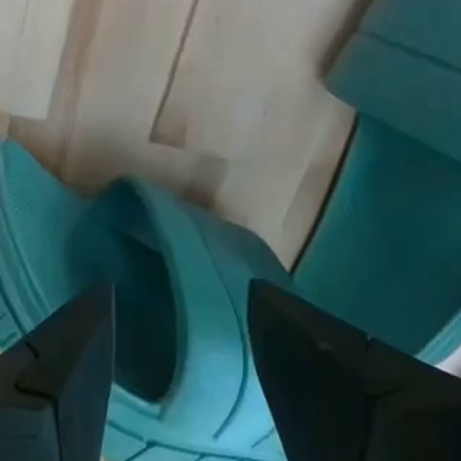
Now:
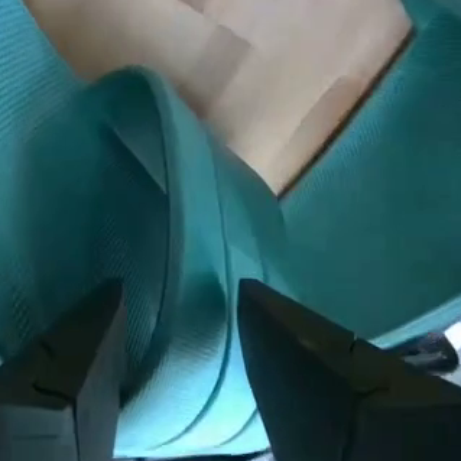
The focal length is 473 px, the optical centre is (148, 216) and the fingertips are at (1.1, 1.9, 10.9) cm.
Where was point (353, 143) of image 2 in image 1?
[341, 205]
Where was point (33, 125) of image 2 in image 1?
[66, 235]
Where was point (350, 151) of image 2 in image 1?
[341, 210]
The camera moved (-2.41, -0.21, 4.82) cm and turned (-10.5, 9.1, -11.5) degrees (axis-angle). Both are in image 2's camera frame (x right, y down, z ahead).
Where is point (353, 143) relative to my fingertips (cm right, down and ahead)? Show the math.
Same point in image 1: (341, 205)
Lens distortion: small
Corrected for the turn = (341, 205) rotated by (10.5, -9.1, 11.5) degrees = (267, 150)
Parallax in x = 267 - 353 = -86 px
Pixels from centre = 267 - 148 = 119 px
Depth = (focal length * move right - pixels from centre * move ahead) / parallax = (473 * (-2.41) - 119 * 4.82) / (-86) = (-1139.93 - 573.58) / (-86) = -1713.51 / (-86) = 19.9 cm
Right of the camera = (x - centre x) * depth / focal length = (353 - 148) * 19.9 / 473 = 8.6 cm
Down from the camera = (y - centre y) * depth / focal length = (143 - 216) * 19.9 / 473 = -3.1 cm
Offset = (right, down, depth) - fingertips = (8.6, -3.1, 19.9) - (1.1, 1.9, 10.9) = (7.5, -5.0, 9.0) cm
Between the fingers? no
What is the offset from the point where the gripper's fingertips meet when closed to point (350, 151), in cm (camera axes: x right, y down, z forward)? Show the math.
Same point in image 1: (341, 210)
Lens distortion: small
Corrected for the turn = (341, 210) rotated by (10.5, -9.1, 11.5) degrees = (266, 155)
Parallax in x = 266 - 350 = -84 px
Pixels from centre = 266 - 148 = 118 px
Depth = (focal length * move right - pixels from centre * move ahead) / parallax = (473 * (-2.41) - 118 * 4.82) / (-84) = (-1139.93 - 568.76) / (-84) = -1708.69 / (-84) = 20.3 cm
Right of the camera = (x - centre x) * depth / focal length = (350 - 148) * 20.3 / 473 = 8.7 cm
Down from the camera = (y - centre y) * depth / focal length = (151 - 216) * 20.3 / 473 = -2.8 cm
Offset = (right, down, depth) - fingertips = (8.7, -2.8, 20.3) - (1.1, 1.9, 10.9) = (7.6, -4.7, 9.4) cm
Between the fingers? no
